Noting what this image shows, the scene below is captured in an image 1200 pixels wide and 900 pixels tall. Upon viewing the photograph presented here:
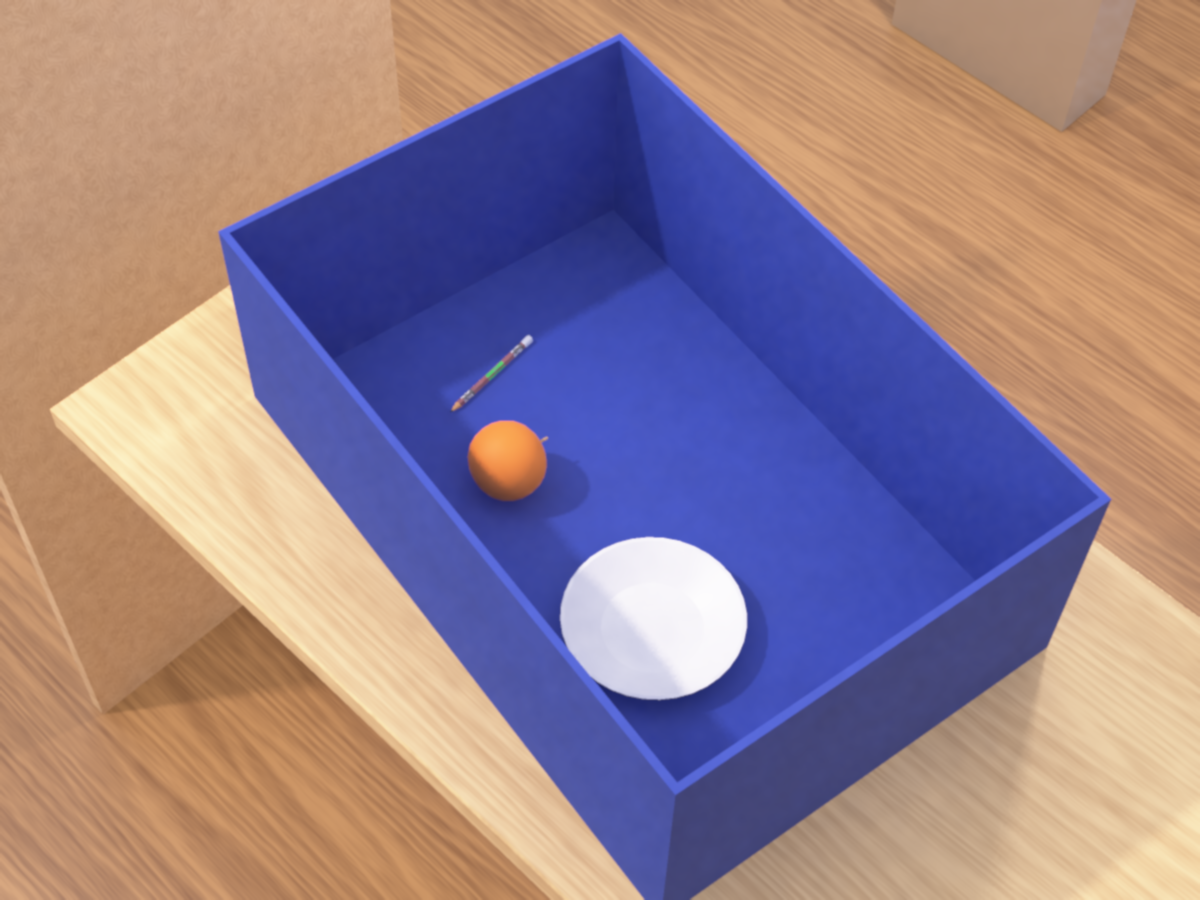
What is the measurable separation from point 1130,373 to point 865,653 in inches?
53.24

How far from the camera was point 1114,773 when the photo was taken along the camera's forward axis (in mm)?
1487

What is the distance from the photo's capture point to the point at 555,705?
4.470 feet

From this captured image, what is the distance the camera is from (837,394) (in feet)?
5.330

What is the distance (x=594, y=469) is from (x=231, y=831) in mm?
919

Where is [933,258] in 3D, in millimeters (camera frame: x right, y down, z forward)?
(507, -291, 2863)

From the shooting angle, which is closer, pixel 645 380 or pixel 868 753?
pixel 868 753

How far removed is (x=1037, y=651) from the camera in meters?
1.541

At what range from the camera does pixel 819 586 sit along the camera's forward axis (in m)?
1.577

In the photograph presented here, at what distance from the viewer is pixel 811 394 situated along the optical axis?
1.664m

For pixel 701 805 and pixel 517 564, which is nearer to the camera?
pixel 701 805

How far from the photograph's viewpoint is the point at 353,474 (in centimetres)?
152.4

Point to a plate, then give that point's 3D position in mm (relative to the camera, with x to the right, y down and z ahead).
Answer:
(653, 618), at (44, 139, 1552)

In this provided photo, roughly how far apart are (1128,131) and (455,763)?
6.468ft

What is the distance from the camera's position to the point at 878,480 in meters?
1.639

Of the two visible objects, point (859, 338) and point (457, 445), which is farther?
point (457, 445)

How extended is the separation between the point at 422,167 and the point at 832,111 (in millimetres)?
1568

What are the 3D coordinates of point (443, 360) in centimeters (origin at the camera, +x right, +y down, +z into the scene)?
(-14.2, -8.1, 170.8)
